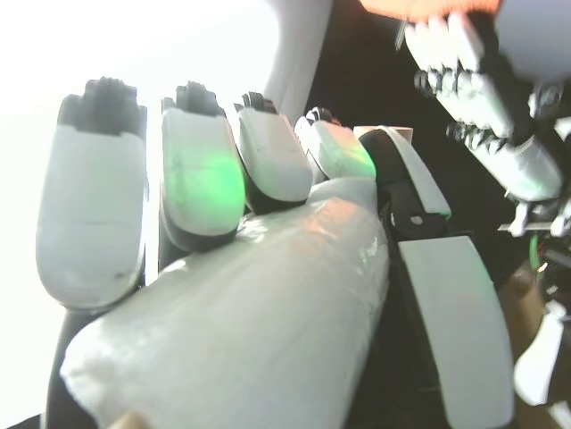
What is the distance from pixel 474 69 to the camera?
0.186 metres

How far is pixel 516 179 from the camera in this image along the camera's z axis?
250 millimetres

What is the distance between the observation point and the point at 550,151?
0.220 metres

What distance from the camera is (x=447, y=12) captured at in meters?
0.176
